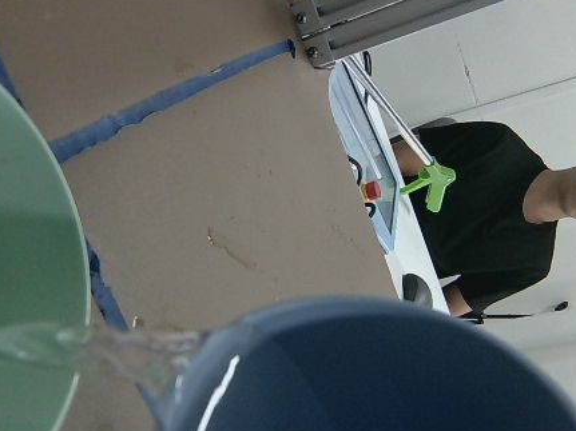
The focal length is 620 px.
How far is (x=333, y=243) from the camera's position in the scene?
527 millimetres

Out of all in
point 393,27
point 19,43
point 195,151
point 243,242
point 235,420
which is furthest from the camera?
point 393,27

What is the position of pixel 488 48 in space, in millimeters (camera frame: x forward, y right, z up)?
(2362, 779, 649)

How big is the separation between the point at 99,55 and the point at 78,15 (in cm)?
2.0

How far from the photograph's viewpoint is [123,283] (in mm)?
267

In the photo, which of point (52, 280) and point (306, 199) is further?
point (306, 199)

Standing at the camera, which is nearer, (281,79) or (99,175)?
(99,175)

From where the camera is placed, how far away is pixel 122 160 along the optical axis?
28.7 centimetres

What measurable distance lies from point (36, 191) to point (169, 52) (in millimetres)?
192

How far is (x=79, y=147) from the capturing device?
0.860 ft

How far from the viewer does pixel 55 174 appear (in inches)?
7.01

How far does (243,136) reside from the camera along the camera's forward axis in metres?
0.415

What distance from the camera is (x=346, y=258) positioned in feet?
1.804

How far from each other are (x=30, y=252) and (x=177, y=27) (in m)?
0.223

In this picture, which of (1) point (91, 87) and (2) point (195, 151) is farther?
(2) point (195, 151)

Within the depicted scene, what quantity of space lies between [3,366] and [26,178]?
5.3 cm

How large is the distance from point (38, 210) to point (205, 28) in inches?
9.92

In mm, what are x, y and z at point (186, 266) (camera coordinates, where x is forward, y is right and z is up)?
(315, -51, -26)

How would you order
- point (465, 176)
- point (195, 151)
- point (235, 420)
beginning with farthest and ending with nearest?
1. point (465, 176)
2. point (195, 151)
3. point (235, 420)

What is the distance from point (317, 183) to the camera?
52.8cm

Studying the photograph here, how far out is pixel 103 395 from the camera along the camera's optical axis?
0.789 feet

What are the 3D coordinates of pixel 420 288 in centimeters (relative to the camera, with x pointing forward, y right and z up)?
(110.7, 23.6, -13.0)

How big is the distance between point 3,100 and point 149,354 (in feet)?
0.419
